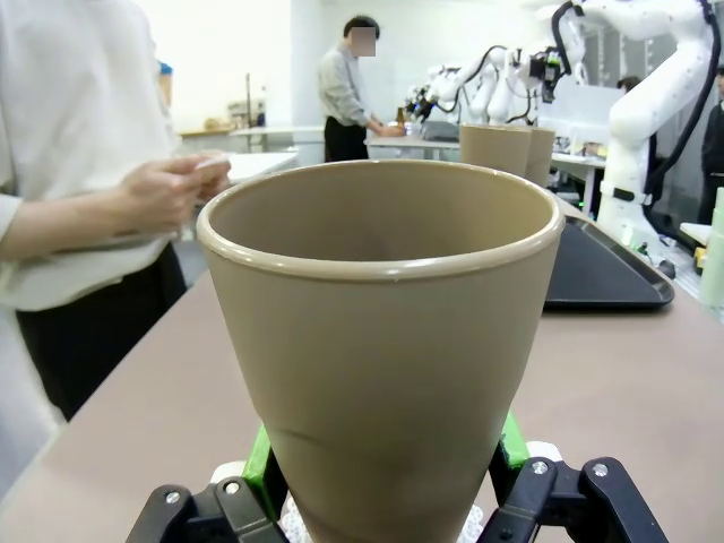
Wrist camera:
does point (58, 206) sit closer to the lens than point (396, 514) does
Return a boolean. false
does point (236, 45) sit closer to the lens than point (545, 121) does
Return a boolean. false
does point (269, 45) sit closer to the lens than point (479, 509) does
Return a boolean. false
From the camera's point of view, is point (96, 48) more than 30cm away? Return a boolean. true
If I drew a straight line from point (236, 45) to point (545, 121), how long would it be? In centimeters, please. around 318.0cm
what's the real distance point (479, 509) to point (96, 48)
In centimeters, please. around 63.3cm
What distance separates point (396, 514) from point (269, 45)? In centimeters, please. around 419.2cm
